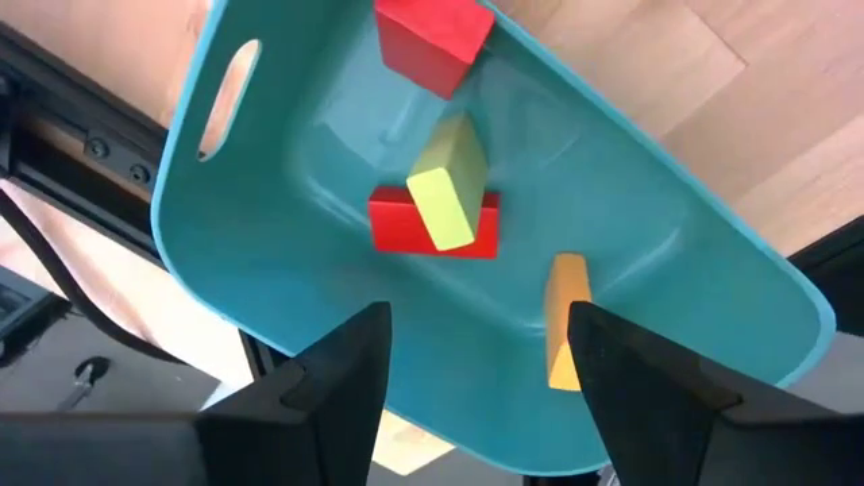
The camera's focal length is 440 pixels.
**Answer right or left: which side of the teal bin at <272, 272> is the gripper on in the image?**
Right.

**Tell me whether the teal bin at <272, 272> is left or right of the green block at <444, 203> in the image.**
Left.

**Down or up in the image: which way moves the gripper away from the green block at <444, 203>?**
Down.

